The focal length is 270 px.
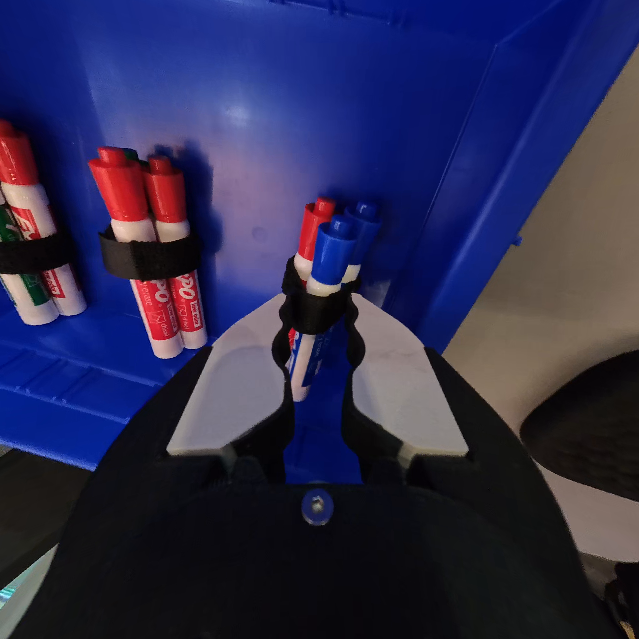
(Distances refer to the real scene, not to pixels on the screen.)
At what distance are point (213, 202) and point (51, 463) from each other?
0.896 m

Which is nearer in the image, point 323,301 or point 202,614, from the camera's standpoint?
point 202,614

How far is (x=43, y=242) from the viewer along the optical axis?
162 millimetres

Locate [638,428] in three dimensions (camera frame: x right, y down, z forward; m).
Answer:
(0.196, 0.067, 0.164)

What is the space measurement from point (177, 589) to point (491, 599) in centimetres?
4.8

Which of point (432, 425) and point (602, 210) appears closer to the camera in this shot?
point (432, 425)

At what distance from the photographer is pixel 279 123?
124mm

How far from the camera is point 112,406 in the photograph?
16.1 cm

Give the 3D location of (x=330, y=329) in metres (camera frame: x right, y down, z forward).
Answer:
(0.006, 0.005, 0.141)

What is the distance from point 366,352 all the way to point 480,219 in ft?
0.191

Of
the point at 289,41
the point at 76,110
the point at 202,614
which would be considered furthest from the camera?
the point at 76,110

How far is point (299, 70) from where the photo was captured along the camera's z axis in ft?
0.367

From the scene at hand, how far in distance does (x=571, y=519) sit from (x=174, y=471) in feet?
1.266

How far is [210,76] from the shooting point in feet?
0.387

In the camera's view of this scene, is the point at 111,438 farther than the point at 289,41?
Yes

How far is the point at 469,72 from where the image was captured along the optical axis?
0.340ft

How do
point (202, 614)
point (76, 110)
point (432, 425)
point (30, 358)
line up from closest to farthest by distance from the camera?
point (202, 614), point (432, 425), point (76, 110), point (30, 358)

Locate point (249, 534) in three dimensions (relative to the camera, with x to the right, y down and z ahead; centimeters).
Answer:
(-1.2, 3.6, 4.5)

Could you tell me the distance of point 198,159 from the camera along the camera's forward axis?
0.454 ft

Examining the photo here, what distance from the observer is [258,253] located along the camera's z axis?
0.535ft

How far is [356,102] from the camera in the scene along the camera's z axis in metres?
0.114

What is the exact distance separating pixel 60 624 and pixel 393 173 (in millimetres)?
161

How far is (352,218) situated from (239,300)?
10.3 cm
